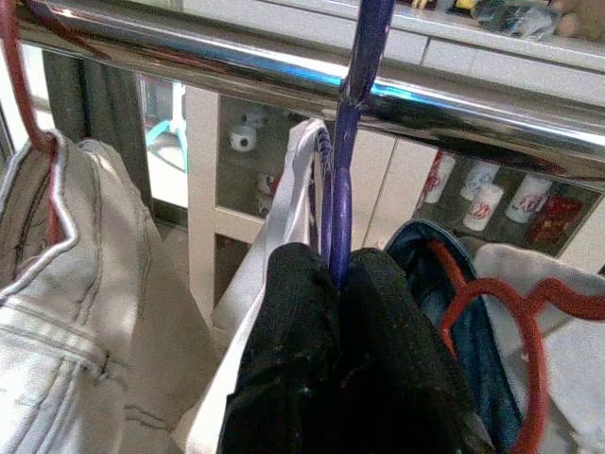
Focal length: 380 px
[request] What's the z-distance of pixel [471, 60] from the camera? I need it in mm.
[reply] 504
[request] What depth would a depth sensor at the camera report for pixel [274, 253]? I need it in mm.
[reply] 85
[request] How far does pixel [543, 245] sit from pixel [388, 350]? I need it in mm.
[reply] 762
